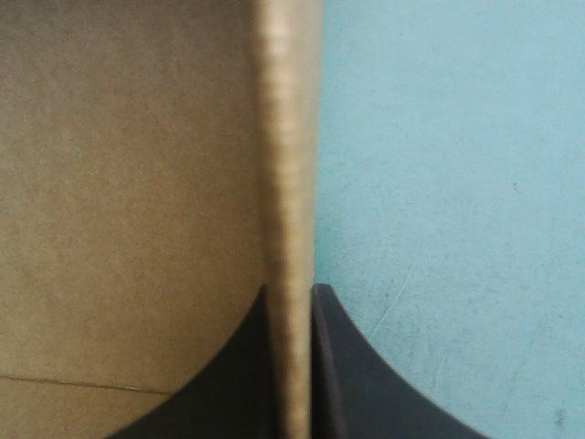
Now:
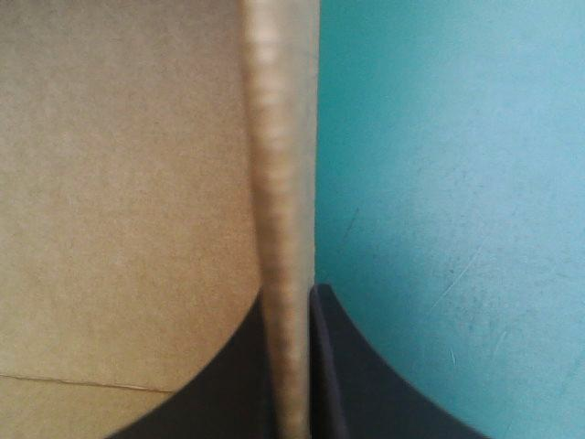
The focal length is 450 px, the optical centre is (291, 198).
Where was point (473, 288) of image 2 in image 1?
[410, 311]
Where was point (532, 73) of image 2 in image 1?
[445, 88]
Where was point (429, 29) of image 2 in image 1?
[341, 38]
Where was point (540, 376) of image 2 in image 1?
[482, 397]
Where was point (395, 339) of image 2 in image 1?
hidden
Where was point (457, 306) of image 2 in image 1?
[396, 333]
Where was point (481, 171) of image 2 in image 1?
[406, 187]
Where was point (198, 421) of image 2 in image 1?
on the gripper
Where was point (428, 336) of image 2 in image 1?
hidden
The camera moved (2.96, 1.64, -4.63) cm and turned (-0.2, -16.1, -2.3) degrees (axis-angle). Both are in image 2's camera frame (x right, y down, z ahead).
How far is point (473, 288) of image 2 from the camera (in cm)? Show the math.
In image 1: (410, 311)
Lens distortion: small
Corrected for the turn = (410, 311) rotated by (0.2, 16.1, 2.3) degrees = (555, 331)
Parallax in x = 555 - 473 = 82 px
Pixels from centre = 555 - 291 = 264 px
Depth = (focal length * move right - pixels from centre * move ahead) / parallax = (450 * 2.96 - 264 * (-4.63)) / 82 = (1332 - (-1222.32)) / 82 = 2554.32 / 82 = 31.2 cm
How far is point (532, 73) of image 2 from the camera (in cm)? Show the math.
In image 1: (445, 88)
Lens distortion: small
Corrected for the turn = (445, 88) rotated by (0.2, 16.1, 2.3) degrees = (612, 79)
Parallax in x = 612 - 532 = 80 px
Pixels from centre = 612 - 291 = 321 px
Depth = (focal length * move right - pixels from centre * move ahead) / parallax = (450 * 2.96 - 321 * (-4.63)) / 80 = (1332 - (-1486.23)) / 80 = 2818.23 / 80 = 35.2 cm
